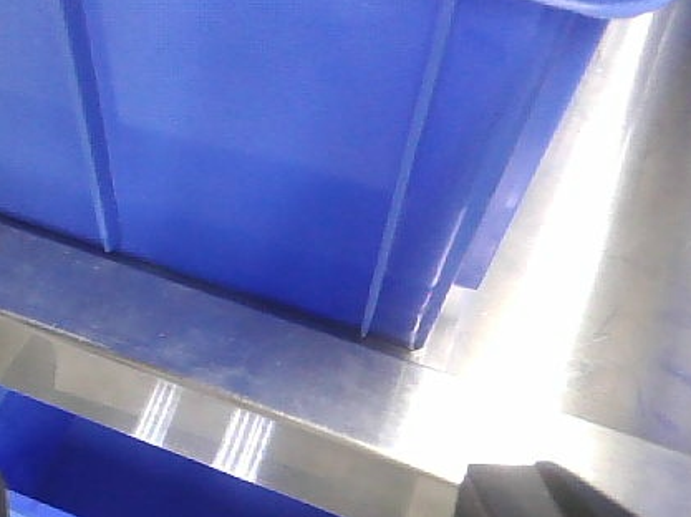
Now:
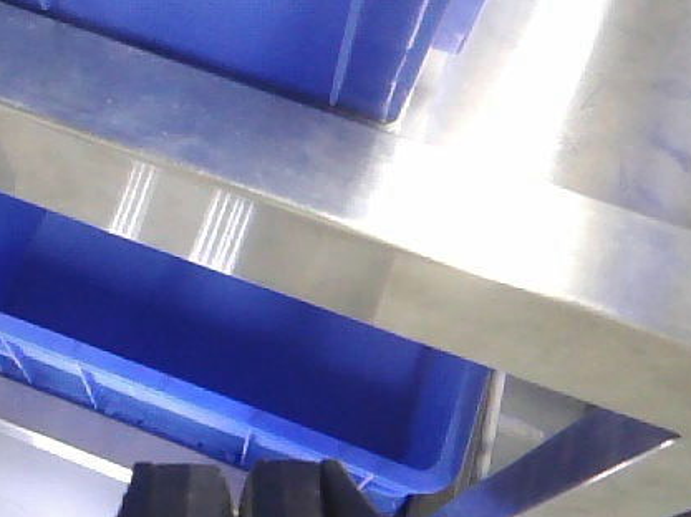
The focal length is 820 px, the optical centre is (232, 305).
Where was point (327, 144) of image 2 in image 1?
[360, 374]
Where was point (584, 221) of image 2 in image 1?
[604, 451]
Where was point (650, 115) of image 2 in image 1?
[661, 343]
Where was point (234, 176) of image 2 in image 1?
[275, 404]
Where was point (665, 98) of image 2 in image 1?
[673, 328]
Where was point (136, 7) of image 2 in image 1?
[188, 252]
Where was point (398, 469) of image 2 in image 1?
out of view
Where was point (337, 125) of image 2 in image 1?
[367, 356]
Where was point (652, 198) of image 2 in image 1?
[669, 424]
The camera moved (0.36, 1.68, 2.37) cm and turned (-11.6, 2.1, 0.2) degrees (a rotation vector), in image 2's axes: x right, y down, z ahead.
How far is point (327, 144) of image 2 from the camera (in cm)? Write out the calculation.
Same point in image 1: (360, 374)
Lens distortion: small
With the camera's turn undone = (360, 374) rotated by (11.6, -2.1, -0.2) degrees = (330, 207)
Shift in y = 207 - 144 = 63 px
Pixels from centre = 207 - 305 = -98 px
Depth = (focal length * move down - pixels from centre * move ahead) / shift = (820 * 1.68 - (-98) * 2.37) / 63 = (1377.6 - (-232.26)) / 63 = 1609.86 / 63 = 25.6 cm
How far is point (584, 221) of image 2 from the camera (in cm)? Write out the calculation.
Same point in image 1: (604, 451)
Lens distortion: small
With the camera's turn undone = (604, 451) rotated by (11.6, -2.1, -0.2) degrees = (563, 281)
Shift in y = 281 - 221 = 60 px
Pixels from centre = 281 - 305 = -24 px
Depth = (focal length * move down - pixels from centre * move ahead) / shift = (820 * 1.68 - (-24) * 2.37) / 60 = (1377.6 - (-56.88)) / 60 = 1434.48 / 60 = 23.9 cm
